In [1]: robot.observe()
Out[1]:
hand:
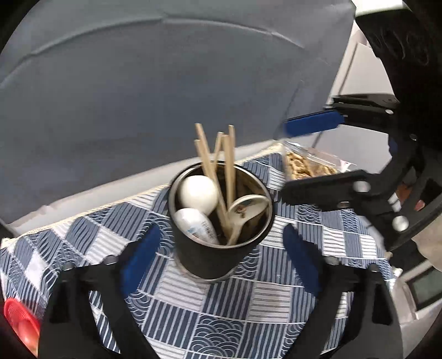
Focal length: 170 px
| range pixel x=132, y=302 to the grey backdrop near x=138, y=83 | 0.347 metres |
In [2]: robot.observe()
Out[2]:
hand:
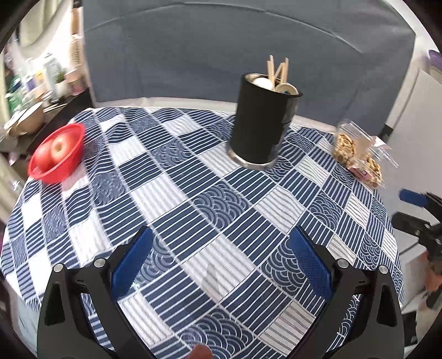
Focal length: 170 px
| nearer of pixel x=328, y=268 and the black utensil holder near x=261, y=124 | Pixel x=328, y=268 |
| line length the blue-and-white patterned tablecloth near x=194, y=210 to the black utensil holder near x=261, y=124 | 0.175 metres |
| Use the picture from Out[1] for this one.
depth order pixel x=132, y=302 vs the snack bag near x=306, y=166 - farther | The snack bag near x=306, y=166 |
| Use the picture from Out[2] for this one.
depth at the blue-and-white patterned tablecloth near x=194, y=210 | 0.262 metres |
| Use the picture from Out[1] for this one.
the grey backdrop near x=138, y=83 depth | 0.215 metres |
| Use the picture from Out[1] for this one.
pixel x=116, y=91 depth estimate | 0.203 metres |
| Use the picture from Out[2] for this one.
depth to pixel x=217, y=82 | 0.445 metres |
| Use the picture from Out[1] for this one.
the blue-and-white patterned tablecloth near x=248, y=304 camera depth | 0.220 metres |
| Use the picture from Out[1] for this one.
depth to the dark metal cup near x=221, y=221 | 0.184 metres |
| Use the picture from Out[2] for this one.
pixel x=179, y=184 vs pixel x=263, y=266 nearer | Pixel x=263, y=266 |
